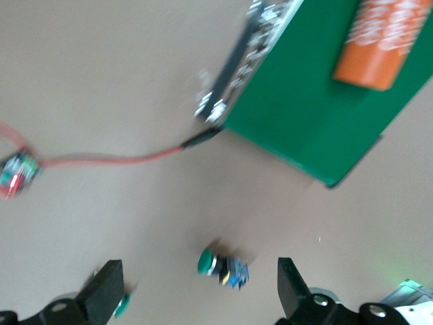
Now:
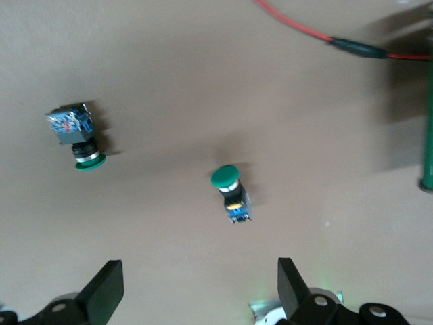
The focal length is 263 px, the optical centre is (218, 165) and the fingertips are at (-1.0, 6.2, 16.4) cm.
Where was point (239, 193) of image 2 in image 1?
[223, 266]
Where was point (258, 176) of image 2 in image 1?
[231, 243]
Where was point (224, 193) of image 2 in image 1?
[213, 273]
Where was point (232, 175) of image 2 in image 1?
[207, 257]
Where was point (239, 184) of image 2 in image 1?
[217, 259]
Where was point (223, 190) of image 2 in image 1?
[209, 273]
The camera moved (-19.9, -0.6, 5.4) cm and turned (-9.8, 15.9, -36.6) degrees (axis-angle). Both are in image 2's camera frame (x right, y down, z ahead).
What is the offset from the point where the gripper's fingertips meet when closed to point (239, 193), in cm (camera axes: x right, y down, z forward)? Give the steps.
Match in image 1: (223, 266)
Lens distortion: small
Corrected for the turn = (223, 266) rotated by (9.8, -15.9, 36.6) degrees = (105, 184)
Shift in x = 105 - 239 = -134 px
Pixels from centre = 105 - 218 = -113 px
Depth = (focal length * move right - pixels from centre * move ahead) / shift = (263 * (-19.9) - (-113) * 5.4) / (-134) = (-5233.7 - (-610.2)) / (-134) = -4623.5 / (-134) = 34.5 cm
Right of the camera = (x - centre x) * depth / focal length = (239 - 218) * 34.5 / 263 = 2.8 cm
Down from the camera = (y - centre y) * depth / focal length = (193 - 165) * 34.5 / 263 = 3.7 cm
From the fingertips = (right, down, depth) - fingertips = (2.8, 3.7, 34.5) - (-1.0, 6.2, 16.4) = (3.8, -2.5, 18.1) cm
Between the fingers? no
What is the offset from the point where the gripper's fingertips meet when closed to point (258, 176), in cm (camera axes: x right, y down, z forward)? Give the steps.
Match in image 1: (231, 243)
Lens distortion: small
Corrected for the turn = (231, 243) rotated by (9.8, -15.9, 36.6) degrees = (126, 171)
Shift in x = 126 - 258 = -132 px
Pixels from centre = 126 - 218 = -92 px
Depth = (focal length * move right - pixels from centre * move ahead) / shift = (263 * (-19.9) - (-92) * 5.4) / (-132) = (-5233.7 - (-496.8)) / (-132) = -4736.9 / (-132) = 35.9 cm
Right of the camera = (x - centre x) * depth / focal length = (258 - 218) * 35.9 / 263 = 5.5 cm
Down from the camera = (y - centre y) * depth / focal length = (176 - 165) * 35.9 / 263 = 1.5 cm
From the fingertips = (right, down, depth) - fingertips = (5.5, 1.5, 35.9) - (-1.0, 6.2, 16.4) = (6.5, -4.7, 19.5) cm
Between the fingers? no
